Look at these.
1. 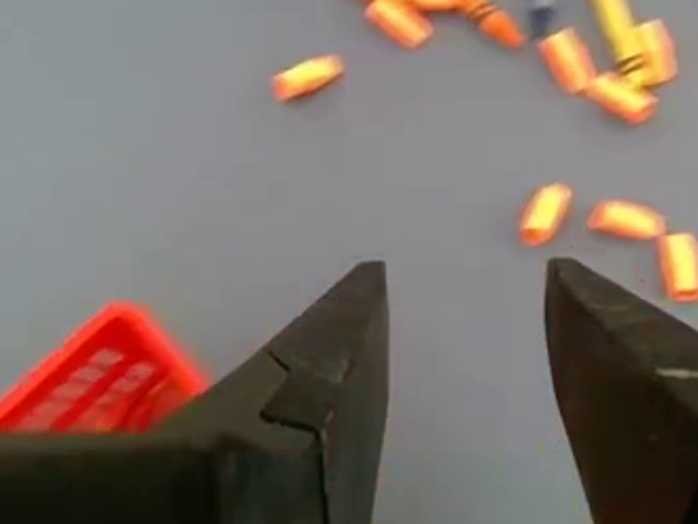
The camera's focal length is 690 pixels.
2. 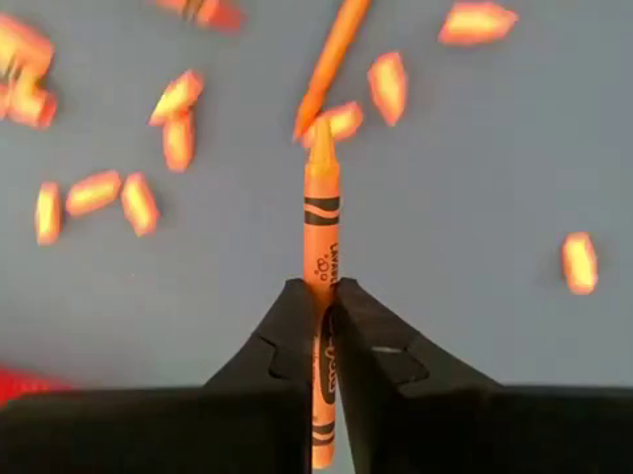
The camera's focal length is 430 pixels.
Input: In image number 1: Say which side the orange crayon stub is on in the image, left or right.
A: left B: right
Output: B
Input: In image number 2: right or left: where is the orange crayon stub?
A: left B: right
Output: A
